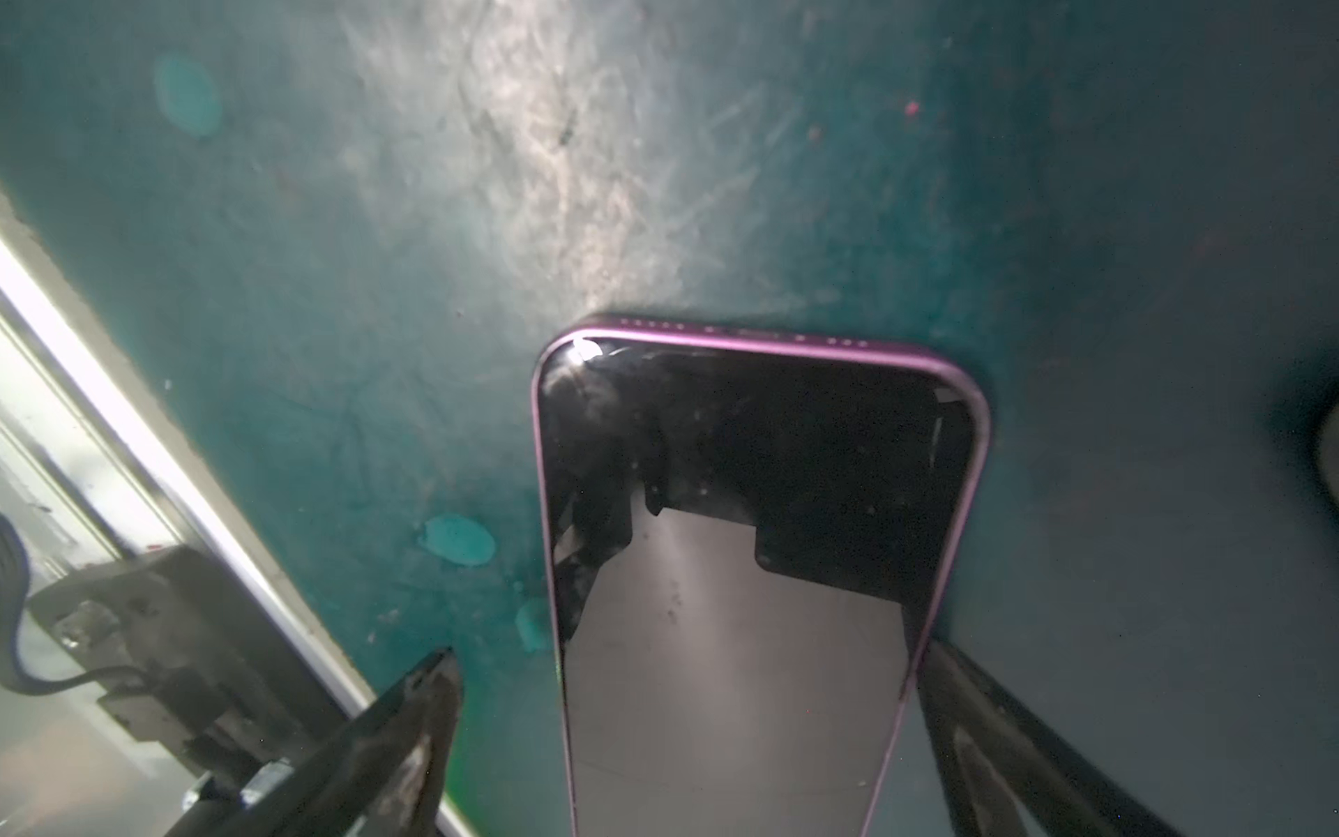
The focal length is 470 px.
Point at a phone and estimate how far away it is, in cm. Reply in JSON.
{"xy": [760, 469], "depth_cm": 8.3}
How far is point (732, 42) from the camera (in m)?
0.063
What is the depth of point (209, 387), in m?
0.103
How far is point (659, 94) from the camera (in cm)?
6.6
